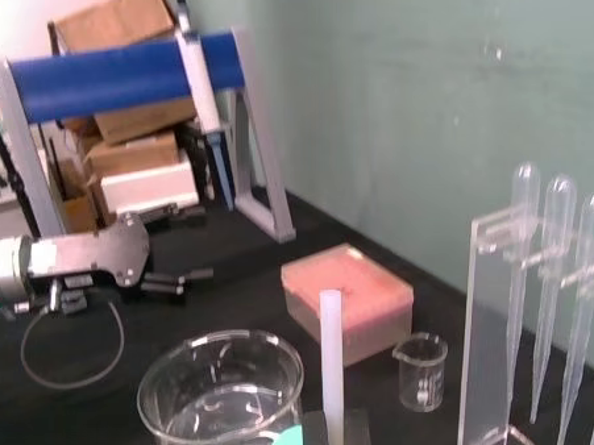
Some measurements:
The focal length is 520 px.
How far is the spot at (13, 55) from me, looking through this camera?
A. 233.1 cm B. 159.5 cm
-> A
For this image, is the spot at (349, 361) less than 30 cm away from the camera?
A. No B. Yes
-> A
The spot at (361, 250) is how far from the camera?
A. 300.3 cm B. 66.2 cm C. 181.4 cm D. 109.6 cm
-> B
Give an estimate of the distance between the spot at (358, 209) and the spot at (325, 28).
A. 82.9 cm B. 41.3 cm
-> B
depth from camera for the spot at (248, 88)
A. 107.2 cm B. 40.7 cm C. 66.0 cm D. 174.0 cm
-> C
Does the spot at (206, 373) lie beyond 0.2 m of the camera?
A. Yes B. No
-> A
